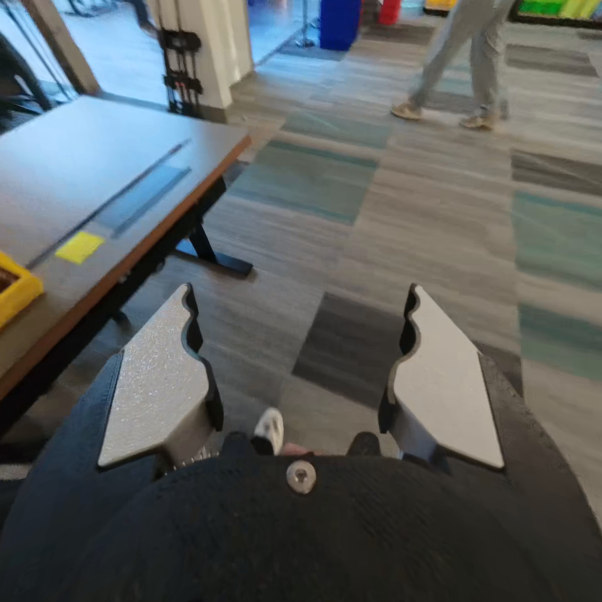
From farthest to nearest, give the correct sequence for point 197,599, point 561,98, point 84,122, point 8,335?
1. point 561,98
2. point 84,122
3. point 8,335
4. point 197,599

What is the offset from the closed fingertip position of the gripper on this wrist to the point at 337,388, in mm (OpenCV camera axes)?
(152, 383, 908)

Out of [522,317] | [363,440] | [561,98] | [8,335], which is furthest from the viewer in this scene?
[561,98]

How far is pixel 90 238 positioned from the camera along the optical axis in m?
0.581

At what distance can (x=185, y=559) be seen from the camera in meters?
0.040

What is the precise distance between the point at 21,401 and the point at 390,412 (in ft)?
2.310

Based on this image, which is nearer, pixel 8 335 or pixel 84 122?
pixel 8 335

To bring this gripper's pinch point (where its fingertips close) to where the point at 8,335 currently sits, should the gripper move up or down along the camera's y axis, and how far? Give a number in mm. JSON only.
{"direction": "down", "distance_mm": 76}

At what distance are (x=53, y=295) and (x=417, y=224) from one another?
1.684m

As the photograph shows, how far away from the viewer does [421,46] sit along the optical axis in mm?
3278

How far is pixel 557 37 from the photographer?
11.231ft

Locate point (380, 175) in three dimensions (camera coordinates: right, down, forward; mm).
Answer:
(579, -912, 1834)

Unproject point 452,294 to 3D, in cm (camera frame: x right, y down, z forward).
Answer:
(77.8, -3.1, 129.6)

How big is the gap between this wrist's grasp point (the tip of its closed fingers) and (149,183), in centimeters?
73.7

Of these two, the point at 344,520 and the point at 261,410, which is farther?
the point at 261,410

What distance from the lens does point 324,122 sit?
2.258 metres

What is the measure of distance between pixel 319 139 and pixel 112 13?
207.35 inches

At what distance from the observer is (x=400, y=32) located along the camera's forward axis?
3598mm

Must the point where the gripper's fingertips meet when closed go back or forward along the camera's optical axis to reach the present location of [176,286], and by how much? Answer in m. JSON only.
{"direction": "forward", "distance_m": 1.186}

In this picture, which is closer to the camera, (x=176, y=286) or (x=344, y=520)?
(x=344, y=520)

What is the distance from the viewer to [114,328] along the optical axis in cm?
121.3

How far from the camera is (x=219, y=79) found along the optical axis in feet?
6.605

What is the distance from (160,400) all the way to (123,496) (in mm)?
22

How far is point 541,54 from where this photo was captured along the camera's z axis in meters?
3.085

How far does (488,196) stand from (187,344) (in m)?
2.197

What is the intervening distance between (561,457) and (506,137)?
9.726ft

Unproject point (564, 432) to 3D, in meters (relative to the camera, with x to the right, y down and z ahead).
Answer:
(1.005, 0.502, 0.964)
